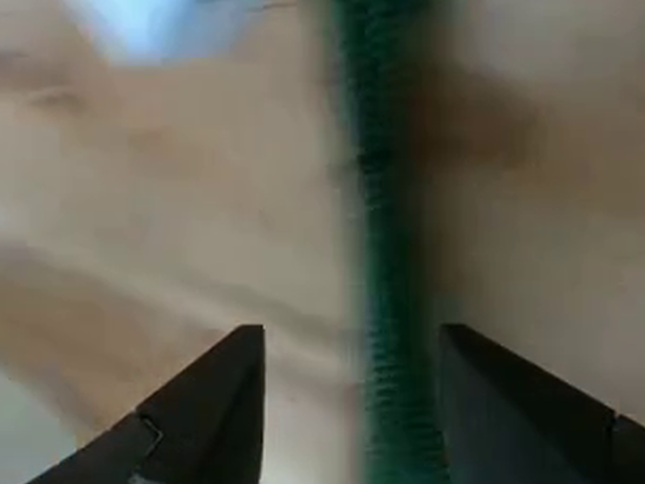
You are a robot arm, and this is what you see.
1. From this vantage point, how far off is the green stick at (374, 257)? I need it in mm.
136 millimeters.
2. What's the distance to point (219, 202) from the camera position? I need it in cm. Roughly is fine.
16 centimeters.
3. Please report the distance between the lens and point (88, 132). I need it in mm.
176 millimeters.
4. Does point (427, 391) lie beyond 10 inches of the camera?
No.
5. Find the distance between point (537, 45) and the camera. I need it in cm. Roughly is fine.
11 centimeters.
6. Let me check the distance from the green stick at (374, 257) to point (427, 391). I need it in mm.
31 millimeters.
